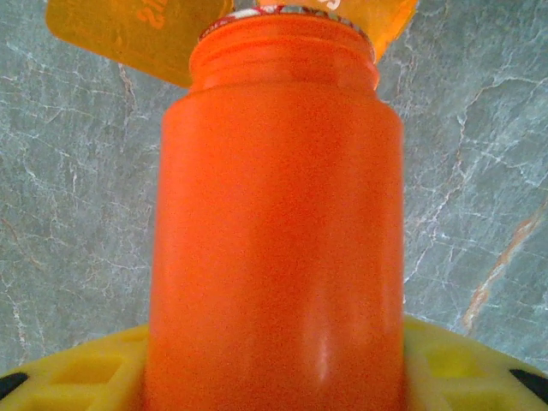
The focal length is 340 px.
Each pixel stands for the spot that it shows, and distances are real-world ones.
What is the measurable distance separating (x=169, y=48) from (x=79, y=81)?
61 mm

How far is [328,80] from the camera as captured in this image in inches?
2.47

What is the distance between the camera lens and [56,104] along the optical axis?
0.129m

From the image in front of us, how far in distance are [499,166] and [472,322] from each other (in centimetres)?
6.9

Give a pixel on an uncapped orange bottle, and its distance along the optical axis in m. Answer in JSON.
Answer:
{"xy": [278, 223], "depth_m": 0.054}

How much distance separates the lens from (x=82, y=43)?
0.246 feet

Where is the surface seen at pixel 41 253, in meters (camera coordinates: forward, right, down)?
(0.158, -0.108, 0.022)

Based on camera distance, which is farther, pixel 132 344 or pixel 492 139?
pixel 492 139

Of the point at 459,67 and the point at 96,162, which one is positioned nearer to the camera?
the point at 459,67

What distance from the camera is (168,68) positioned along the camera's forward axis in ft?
0.290

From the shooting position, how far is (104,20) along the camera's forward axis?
75 mm

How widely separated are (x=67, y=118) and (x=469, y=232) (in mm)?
163

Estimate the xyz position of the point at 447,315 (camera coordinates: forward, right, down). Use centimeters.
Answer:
(14.4, 7.6, 4.7)

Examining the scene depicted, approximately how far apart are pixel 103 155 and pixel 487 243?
0.511ft

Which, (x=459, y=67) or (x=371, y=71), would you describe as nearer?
(x=371, y=71)

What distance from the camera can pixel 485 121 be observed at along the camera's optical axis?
0.113 m

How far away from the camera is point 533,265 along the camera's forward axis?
131 mm

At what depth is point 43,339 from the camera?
180mm
